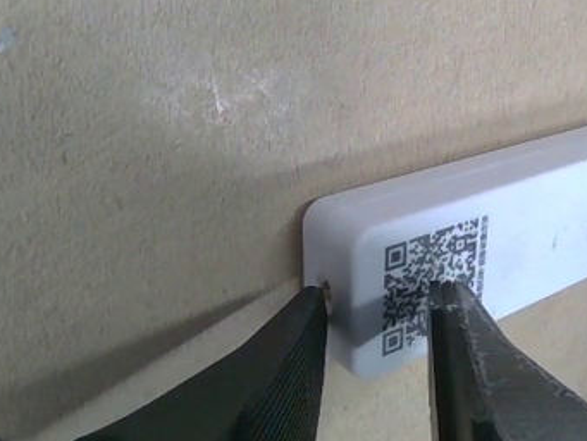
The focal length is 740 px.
(1) How far does the spot at pixel (x=279, y=123) sit from the spot at pixel (x=510, y=112) (mm)?
Solution: 67 mm.
(2) How far does the spot at pixel (x=83, y=130) sit from the spot at pixel (x=572, y=338) (mm)?
Solution: 172 mm.
(3) How far does the spot at pixel (x=140, y=300) sit from the spot at pixel (x=420, y=416) (mm)?
Solution: 94 mm.
(4) Is the spot at pixel (x=572, y=338) nearer the camera than the spot at pixel (x=83, y=130), or is it the reverse?
Solution: The spot at pixel (x=83, y=130).
(5) So how far away from us is the spot at pixel (x=279, y=123) in this picture (mm)?
Solution: 147 mm.
(6) I want to know how far the spot at pixel (x=420, y=416) is from the camera. I need it in mm.
Solution: 204 mm.
(7) Say which is more distant from the camera: the spot at pixel (x=140, y=300) or the spot at pixel (x=510, y=112).
Solution: The spot at pixel (x=510, y=112).
